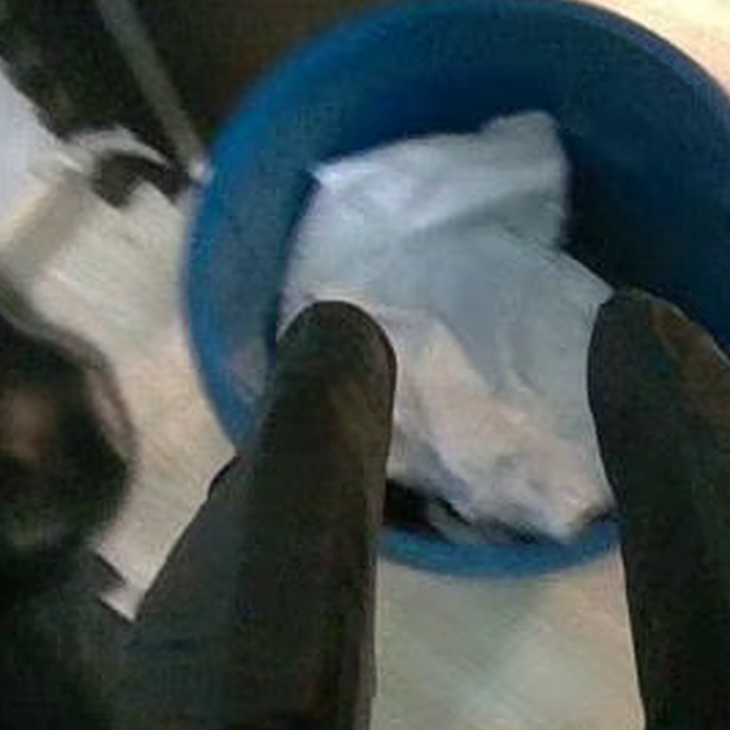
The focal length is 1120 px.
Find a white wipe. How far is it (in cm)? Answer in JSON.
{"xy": [433, 236], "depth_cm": 69.1}
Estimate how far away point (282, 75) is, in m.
0.582
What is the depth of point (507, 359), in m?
0.661
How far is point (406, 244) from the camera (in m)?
0.688
